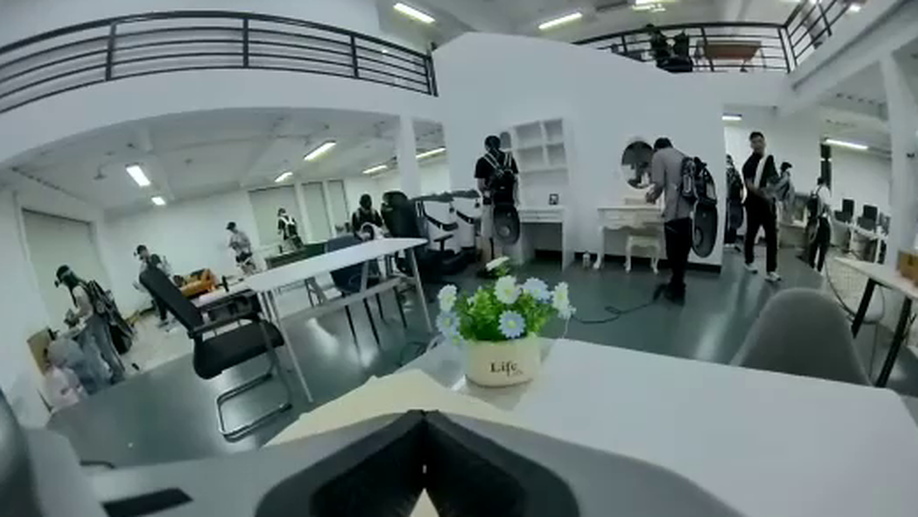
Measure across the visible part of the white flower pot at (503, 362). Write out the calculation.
Real size ≈ 12.3 cm
Edge pixels: (464, 364), (540, 360)
Apparent size = √((540 − 464)² + (364 − 360)²) = 76 px
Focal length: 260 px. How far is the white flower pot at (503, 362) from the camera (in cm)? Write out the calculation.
Distance from the camera = focal length × real size ÷ apparent size = 260 × 12.3 ÷ 76 = 42.1 cm
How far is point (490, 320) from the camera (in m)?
0.36
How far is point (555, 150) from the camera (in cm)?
311.7
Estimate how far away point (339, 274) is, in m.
2.20
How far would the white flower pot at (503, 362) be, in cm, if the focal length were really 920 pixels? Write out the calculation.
Distance from the camera = focal length × real size ÷ apparent size = 920 × 12.3 ÷ 76 = 148.9 cm
